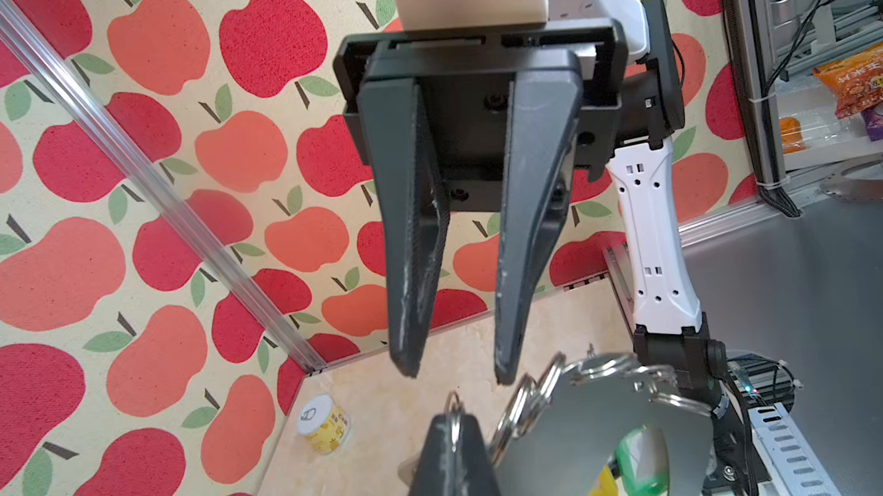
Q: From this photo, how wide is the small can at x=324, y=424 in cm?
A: 9.4
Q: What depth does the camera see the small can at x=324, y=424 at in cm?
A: 73.0
